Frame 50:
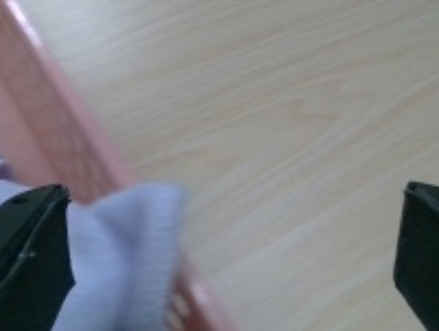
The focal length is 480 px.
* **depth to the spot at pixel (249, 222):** 10 inches
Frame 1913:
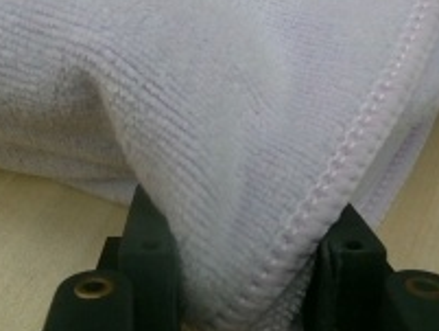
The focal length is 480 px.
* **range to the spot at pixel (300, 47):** 4 inches
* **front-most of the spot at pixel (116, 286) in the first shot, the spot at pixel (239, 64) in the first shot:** The spot at pixel (116, 286) in the first shot
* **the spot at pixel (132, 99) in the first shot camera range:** 12 inches
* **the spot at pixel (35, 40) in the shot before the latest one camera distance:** 8 inches
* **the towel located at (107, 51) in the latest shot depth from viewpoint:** 3 inches
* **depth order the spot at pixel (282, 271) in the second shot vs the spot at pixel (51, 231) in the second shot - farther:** The spot at pixel (51, 231) in the second shot
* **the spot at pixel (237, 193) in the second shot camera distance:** 3 inches
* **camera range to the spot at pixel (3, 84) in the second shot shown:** 3 inches
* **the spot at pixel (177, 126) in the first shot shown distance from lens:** 11 inches
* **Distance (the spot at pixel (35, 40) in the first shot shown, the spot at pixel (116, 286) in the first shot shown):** 4 inches
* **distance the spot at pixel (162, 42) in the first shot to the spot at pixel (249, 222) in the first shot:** 6 inches
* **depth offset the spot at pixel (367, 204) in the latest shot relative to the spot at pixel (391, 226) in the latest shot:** -1 inch
